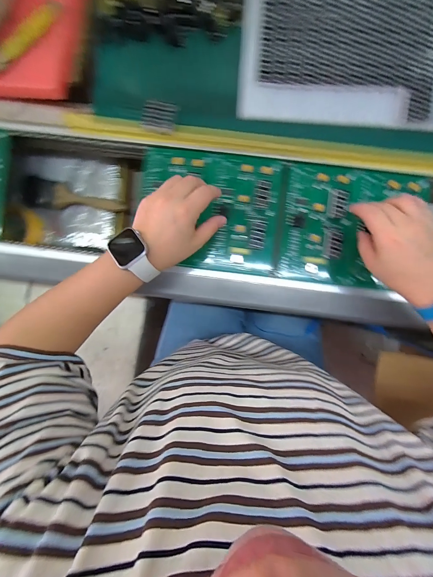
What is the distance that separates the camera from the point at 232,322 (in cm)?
58.3

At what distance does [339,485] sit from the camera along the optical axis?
19.9 centimetres

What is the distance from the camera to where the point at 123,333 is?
24.14 inches

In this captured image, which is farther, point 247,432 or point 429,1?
point 429,1

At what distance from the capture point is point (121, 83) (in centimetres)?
36.6

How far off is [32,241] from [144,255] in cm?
31.3

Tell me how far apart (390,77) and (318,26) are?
0.12 m

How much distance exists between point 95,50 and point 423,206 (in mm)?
473

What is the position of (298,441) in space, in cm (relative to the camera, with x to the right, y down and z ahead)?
(7.2, 13.5, 22.6)

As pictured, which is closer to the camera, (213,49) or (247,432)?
(247,432)

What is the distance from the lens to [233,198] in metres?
0.38

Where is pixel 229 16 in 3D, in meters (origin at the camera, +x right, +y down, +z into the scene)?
(0.018, -0.383, 0.361)

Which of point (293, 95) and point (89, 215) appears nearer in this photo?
point (293, 95)

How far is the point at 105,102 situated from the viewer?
14.36 inches

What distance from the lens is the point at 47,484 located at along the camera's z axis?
17.8cm

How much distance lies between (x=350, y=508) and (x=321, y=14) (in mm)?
528

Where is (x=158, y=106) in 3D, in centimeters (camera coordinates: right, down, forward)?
(-7.9, -24.6, 34.8)

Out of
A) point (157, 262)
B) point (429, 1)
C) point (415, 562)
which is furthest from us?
point (429, 1)

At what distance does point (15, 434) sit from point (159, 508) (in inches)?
5.44

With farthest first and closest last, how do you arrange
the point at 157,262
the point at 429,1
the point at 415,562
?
1. the point at 429,1
2. the point at 157,262
3. the point at 415,562

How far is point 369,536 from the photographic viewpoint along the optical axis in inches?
6.84

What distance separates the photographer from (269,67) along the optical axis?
0.34 metres

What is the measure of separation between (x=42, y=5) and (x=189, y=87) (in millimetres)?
211
